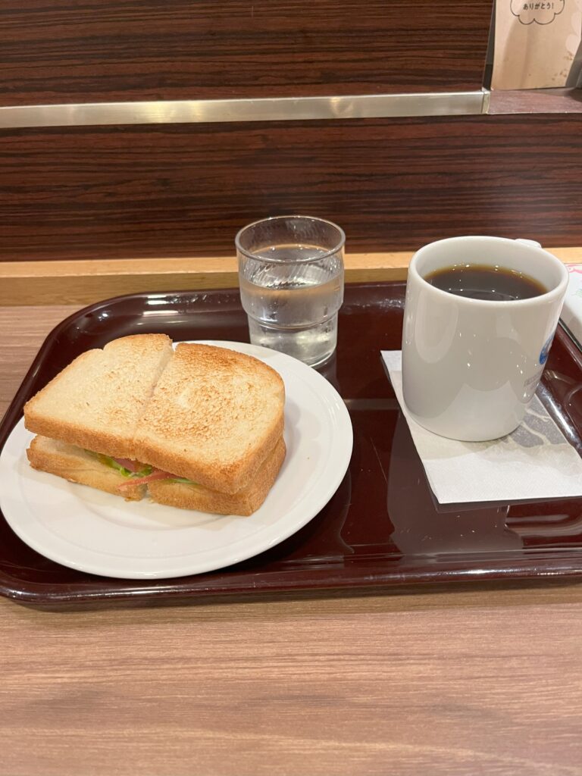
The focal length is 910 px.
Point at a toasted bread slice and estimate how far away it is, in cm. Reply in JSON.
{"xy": [212, 417], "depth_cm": 48.3}
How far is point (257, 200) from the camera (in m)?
0.644
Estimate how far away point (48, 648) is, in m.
0.423
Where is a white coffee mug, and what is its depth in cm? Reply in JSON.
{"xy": [477, 339], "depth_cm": 46.9}
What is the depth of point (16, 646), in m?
0.424
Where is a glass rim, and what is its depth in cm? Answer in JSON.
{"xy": [296, 260], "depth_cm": 55.2}
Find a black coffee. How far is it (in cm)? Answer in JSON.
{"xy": [485, 283], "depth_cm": 50.7}
